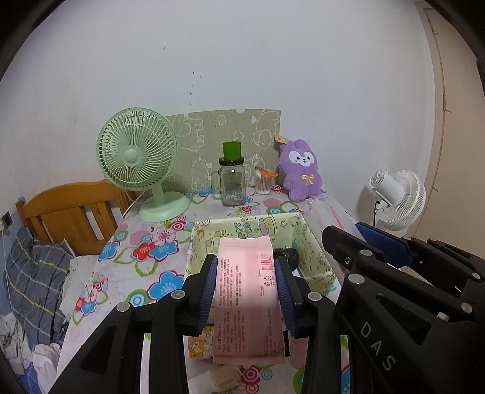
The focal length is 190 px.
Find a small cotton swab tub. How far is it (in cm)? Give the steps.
Pixel: (262, 181)
Edge pixels: (255, 179), (273, 185)
Span in pixels = sqrt((273 - 255)**2 + (185 - 179)**2) = 19 px
Real span ~ 6.3 cm
Depth = focal length * real span / span in pixels = 190 * 6.3 / 19 = 63.0 cm
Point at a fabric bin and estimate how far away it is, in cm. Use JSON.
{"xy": [314, 252], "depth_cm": 26.7}
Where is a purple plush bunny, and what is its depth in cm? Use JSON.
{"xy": [302, 169], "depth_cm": 56.4}
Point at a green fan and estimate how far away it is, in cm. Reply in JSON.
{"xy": [138, 160], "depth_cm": 36.8}
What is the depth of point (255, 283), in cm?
10.9
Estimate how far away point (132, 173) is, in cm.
38.4
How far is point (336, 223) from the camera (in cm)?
13.5
